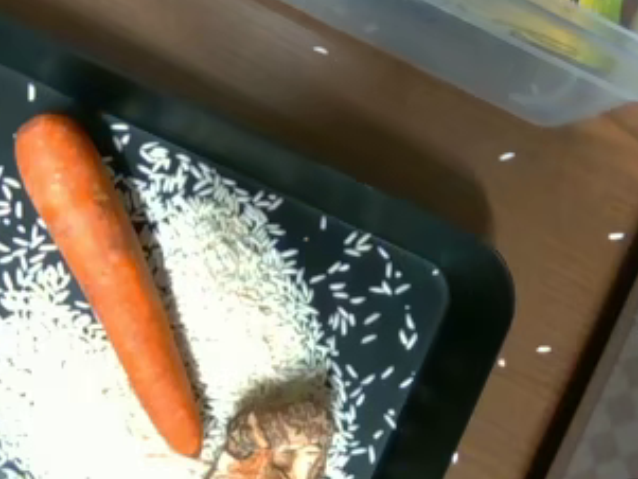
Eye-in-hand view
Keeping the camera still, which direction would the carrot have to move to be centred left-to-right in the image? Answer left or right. right
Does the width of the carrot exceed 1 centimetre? yes
